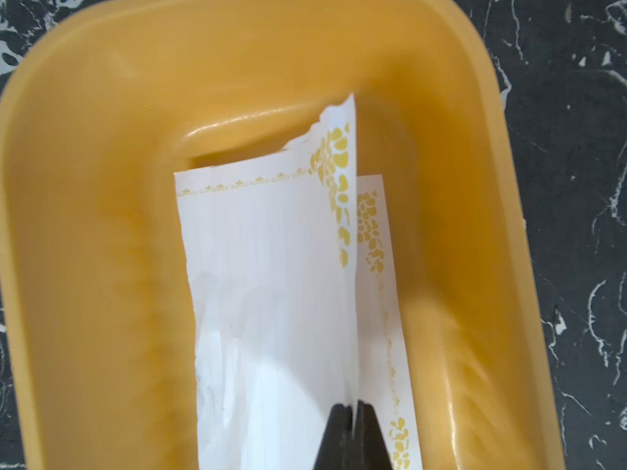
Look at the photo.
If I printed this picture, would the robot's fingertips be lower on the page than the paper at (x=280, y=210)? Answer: yes
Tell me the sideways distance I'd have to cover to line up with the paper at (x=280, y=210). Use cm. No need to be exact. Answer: 4 left
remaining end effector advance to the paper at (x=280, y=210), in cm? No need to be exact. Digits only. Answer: 7
